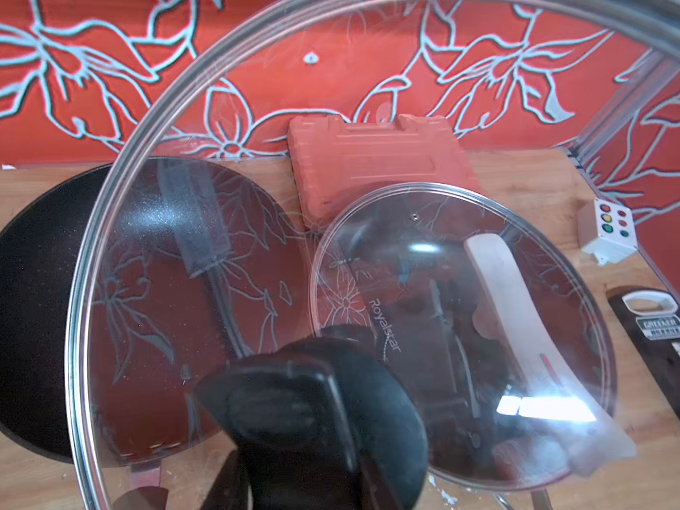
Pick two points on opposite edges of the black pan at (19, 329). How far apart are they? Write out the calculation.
True size ~ 23.2 cm
Edges: (10, 438), (40, 195)
Size in the image = sqrt((40 - 10)**2 + (438 - 195)**2) = 245 px
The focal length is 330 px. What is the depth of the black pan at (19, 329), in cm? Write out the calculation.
Distance = focal length * true size / size in the image = 330 * 23.2 / 245 = 31.2 cm
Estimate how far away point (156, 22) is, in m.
0.37
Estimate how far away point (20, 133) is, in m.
0.44
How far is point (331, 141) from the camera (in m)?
0.51
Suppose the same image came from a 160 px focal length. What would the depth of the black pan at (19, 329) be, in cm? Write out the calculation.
Distance = focal length * true size / size in the image = 160 * 23.2 / 245 = 15.2 cm
